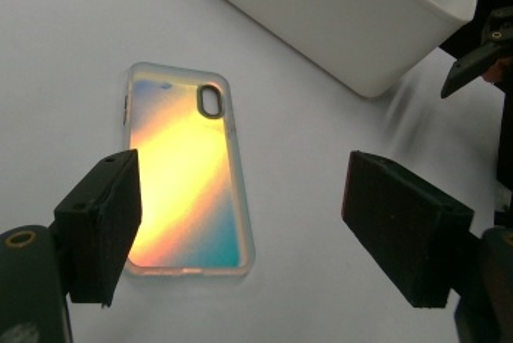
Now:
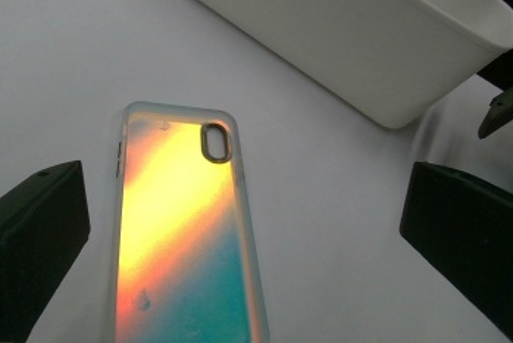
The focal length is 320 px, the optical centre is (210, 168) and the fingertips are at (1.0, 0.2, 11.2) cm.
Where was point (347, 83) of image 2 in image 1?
[328, 54]
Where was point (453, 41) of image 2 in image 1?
[420, 15]
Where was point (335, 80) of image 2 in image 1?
[318, 52]
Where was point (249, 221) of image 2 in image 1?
[239, 167]
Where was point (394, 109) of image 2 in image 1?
[369, 79]
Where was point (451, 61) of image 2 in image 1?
[419, 33]
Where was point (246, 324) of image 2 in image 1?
[235, 246]
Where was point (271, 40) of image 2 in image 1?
[261, 14]
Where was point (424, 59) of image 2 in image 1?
[395, 32]
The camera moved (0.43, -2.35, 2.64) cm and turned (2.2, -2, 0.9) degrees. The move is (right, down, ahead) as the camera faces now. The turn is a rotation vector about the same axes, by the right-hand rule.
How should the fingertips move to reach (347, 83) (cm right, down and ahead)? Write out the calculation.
Same point in image 1: (328, 54)
Lens distortion: small
With the camera's turn undone = (328, 54) rotated by (-2.2, 2, -0.9) degrees = (338, 64)
Parallax in y = 64 − 83 = -19 px
Pixels from centre = 64 − 168 = -104 px
Depth = (focal length × move down − pixels from centre × move ahead) ÷ parallax = (320 × (-2.35) − (-104) × 2.64) ÷ (-19) = (-752 − (-274.56)) ÷ (-19) = -477.44 ÷ (-19) = 25.1 cm
Right of the camera = (x − centre x) × depth ÷ focal length = (347 − 210) × 25.1 ÷ 320 = 10.7 cm
Down from the camera = (y − centre y) × depth ÷ focal length = (83 − 168) × 25.1 ÷ 320 = -6.7 cm
Offset = (right, down, depth) − fingertips = (10.7, -6.7, 25.1) − (1.0, 0.2, 11.2) = (9.7, -6.9, 13.9) cm
Would closing now pinch that exact spot? no
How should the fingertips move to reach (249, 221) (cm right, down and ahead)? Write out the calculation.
Same point in image 1: (239, 167)
Lens distortion: small
With the camera's turn undone = (239, 167) rotated by (-2.2, 2, -0.9) degrees = (250, 179)
Parallax in y = 179 − 221 = -42 px
Pixels from centre = 179 − 168 = 11 px
Depth = (focal length × move down − pixels from centre × move ahead) ÷ parallax = (320 × (-2.35) − 11 × 2.64) ÷ (-42) = (-752 − 29.04) ÷ (-42) = -781.04 ÷ (-42) = 18.6 cm
Right of the camera = (x − centre x) × depth ÷ focal length = (249 − 210) × 18.6 ÷ 320 = 2.3 cm
Down from the camera = (y − centre y) × depth ÷ focal length = (221 − 168) × 18.6 ÷ 320 = 3.1 cm
Offset = (right, down, depth) − fingertips = (2.3, 3.1, 18.6) − (1.0, 0.2, 11.2) = (1.3, 2.9, 7.4) cm
Would closing now pinch that exact spot? no
